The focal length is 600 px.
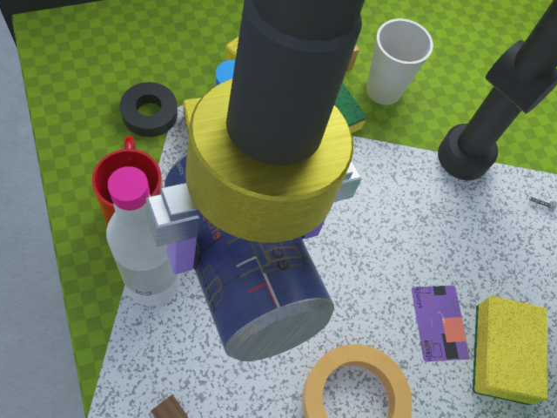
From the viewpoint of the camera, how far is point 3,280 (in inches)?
50.18

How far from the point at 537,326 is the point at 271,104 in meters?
0.531

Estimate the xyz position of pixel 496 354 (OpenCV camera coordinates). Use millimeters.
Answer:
(230, 154, 631)

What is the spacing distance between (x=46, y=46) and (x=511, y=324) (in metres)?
0.669

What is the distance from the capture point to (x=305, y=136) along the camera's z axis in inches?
9.86

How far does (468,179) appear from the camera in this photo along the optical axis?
760 mm

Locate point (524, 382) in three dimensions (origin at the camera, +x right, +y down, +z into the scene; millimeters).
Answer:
(256, 180, 621)

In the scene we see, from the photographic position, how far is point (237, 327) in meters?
0.312

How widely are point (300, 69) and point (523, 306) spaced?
53.6 centimetres

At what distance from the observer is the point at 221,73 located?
514 millimetres

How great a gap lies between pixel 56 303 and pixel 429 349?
0.878 meters

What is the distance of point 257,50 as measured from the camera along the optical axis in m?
0.219

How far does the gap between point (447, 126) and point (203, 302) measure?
402 mm

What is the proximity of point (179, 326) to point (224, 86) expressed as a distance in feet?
1.357

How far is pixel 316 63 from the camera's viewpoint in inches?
8.49

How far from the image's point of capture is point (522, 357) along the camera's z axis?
0.633 m

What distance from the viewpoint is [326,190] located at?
26.5 centimetres

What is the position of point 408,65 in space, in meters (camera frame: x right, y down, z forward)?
(0.156, -0.172, 0.718)
